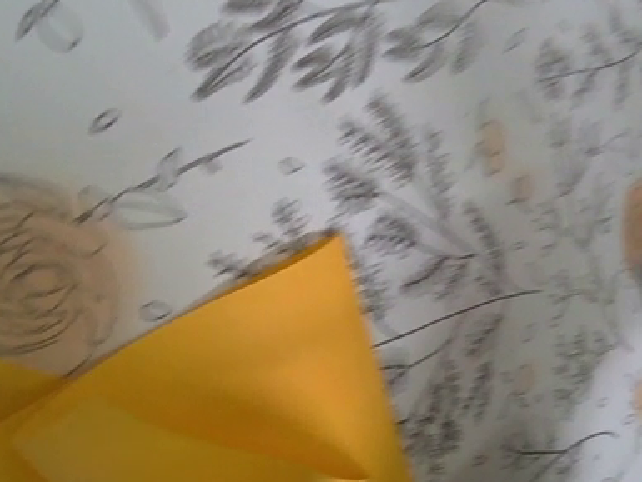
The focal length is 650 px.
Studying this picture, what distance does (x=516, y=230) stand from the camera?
17.9cm

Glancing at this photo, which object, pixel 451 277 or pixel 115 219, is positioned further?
pixel 451 277

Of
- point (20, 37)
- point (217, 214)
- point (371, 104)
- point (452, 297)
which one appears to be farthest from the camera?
point (452, 297)

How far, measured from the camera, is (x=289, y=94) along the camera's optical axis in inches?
4.88

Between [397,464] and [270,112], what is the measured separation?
82 mm

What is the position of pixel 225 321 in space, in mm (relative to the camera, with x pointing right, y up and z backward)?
(-16, -14, -113)

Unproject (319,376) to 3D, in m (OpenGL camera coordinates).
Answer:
(0.000, -0.026, -0.126)

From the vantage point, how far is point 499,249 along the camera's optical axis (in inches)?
6.83

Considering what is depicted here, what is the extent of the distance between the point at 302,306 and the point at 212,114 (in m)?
0.038

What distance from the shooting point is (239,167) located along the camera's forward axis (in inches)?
4.58

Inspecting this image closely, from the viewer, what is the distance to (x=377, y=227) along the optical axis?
140 mm

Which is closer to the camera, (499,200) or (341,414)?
(341,414)

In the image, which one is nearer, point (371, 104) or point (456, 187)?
point (371, 104)

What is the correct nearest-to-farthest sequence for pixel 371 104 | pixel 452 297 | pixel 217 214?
pixel 217 214 → pixel 371 104 → pixel 452 297

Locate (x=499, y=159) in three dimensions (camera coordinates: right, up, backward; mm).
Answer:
(48, 22, -172)

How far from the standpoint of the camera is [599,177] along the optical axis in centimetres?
21.4

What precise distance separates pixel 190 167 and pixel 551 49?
12.7 cm

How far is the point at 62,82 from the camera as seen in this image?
9.6 centimetres

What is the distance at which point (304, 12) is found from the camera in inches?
4.98

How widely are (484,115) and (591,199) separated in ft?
0.217

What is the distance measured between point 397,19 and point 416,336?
0.232 ft

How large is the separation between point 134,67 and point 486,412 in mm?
123

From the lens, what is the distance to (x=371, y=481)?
5.39 inches
